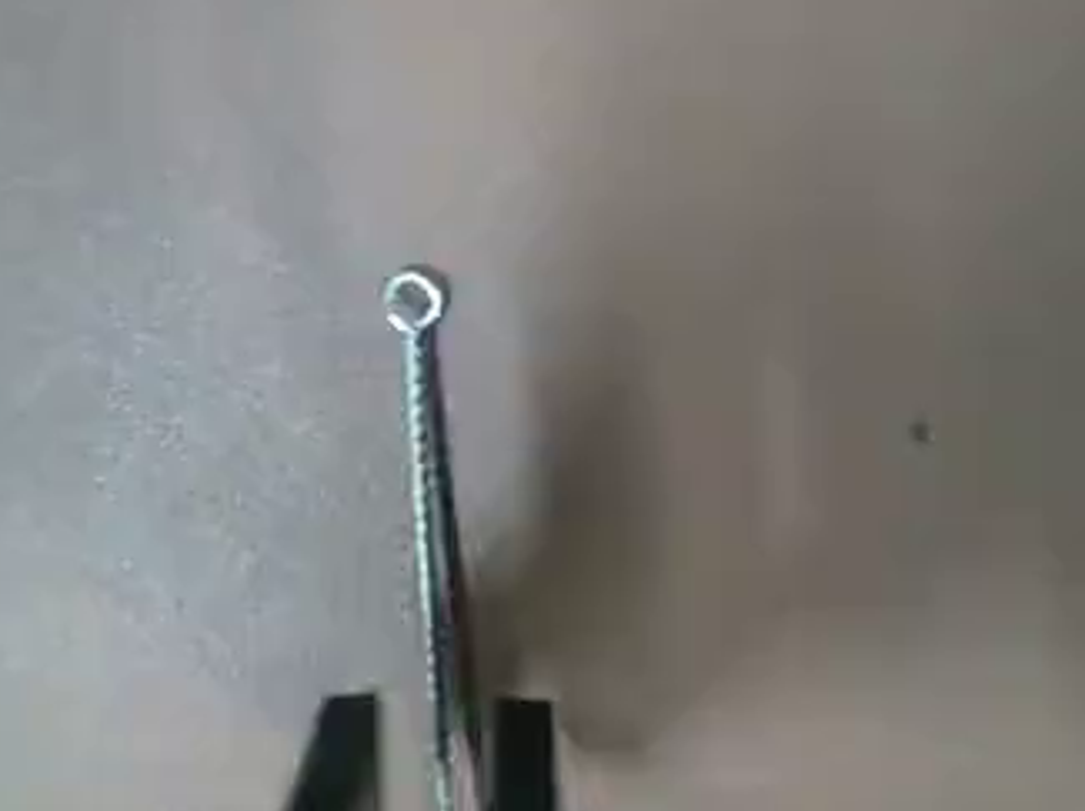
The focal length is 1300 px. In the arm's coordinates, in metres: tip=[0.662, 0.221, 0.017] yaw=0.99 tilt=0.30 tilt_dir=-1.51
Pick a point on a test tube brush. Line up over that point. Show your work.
Test tube brush: at (415, 472)
Going straight down, the gripper lands at: (452, 738)
Offset right in the picture ≈ -0.004 m
Offset up in the picture ≈ 0.034 m
Picture right, in the arm's axes = (cos(yaw), sin(yaw)) = (cos(0.99), sin(0.99)) = (0.549, 0.836)
Picture up, in the arm's axes = (-sin(yaw), cos(yaw)) = (-0.836, 0.549)
Move = offset right × picture right + offset up × picture up = -0.004 × (0.549, 0.836) + 0.034 × (-0.836, 0.549) = (-0.031, 0.015) m
Goal = tip + move = (0.662, 0.221) + (-0.031, 0.015) = (0.631, 0.236) m
Distance to move = √((-0.031)² + 0.015²) = 0.034 m
Lined up before moving (within 0.02 m)? 0.034 ≥ 0.02, so no
